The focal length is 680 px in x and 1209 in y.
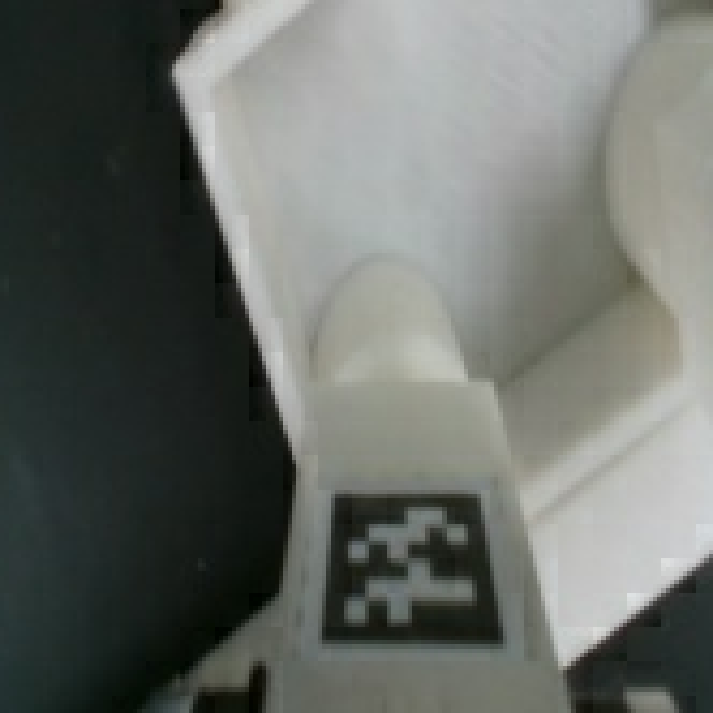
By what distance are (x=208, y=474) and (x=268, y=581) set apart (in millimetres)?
21

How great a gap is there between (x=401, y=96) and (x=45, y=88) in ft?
0.23

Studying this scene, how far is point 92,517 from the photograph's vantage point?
0.15m

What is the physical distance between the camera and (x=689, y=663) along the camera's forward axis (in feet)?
0.57

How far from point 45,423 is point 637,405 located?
4.82 inches

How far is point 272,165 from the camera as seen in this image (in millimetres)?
139

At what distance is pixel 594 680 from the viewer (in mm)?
174

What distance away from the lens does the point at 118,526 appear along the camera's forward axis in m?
0.15

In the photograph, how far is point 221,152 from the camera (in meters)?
0.11

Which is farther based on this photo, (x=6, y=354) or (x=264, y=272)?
(x=6, y=354)

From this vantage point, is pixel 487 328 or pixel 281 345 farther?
pixel 487 328

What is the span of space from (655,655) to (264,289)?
0.12m

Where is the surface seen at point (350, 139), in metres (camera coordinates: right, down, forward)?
(-0.001, -0.025, 0.139)

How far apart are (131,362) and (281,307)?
40mm

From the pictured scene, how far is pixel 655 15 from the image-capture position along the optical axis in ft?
0.45

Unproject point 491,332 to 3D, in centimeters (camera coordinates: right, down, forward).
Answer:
(3.0, -0.3, 15.0)

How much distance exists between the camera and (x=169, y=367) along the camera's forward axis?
14.8cm

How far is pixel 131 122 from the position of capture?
0.14 m

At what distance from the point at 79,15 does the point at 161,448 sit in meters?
0.05

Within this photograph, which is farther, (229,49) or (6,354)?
(6,354)

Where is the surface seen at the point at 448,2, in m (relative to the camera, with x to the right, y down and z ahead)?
(0.018, -0.039, 0.135)
